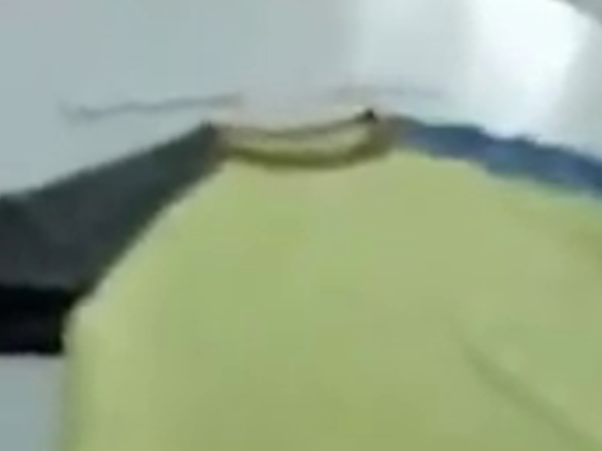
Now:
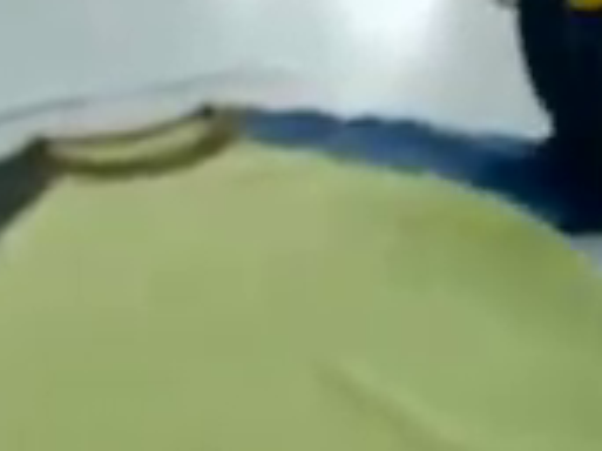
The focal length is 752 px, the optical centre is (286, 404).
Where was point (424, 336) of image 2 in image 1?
[573, 340]
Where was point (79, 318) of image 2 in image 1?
[244, 289]
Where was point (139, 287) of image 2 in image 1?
[303, 267]
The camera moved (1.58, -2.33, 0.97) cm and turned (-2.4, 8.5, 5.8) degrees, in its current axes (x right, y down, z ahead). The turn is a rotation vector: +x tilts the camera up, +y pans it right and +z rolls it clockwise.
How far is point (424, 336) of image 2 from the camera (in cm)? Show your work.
Same point in image 1: (573, 340)
Lens distortion: too large to triangulate
Depth ≈ 32.4 cm
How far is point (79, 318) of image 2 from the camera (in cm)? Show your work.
Same point in image 1: (244, 289)
Lens distortion: too large to triangulate
Depth ≈ 31.0 cm
